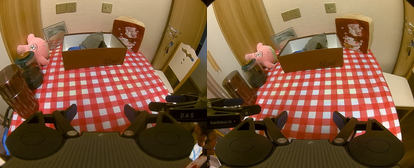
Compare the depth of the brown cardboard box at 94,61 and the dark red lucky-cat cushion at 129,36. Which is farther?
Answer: dark red lucky-cat cushion
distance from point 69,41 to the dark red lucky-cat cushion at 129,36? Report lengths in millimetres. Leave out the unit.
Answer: 423
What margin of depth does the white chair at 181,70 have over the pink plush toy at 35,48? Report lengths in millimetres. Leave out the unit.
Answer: 416
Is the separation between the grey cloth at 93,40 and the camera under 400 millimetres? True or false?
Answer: false
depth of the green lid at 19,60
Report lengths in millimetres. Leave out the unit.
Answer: 281
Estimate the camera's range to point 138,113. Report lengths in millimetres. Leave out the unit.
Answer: 101
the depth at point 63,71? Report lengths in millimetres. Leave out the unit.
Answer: 481
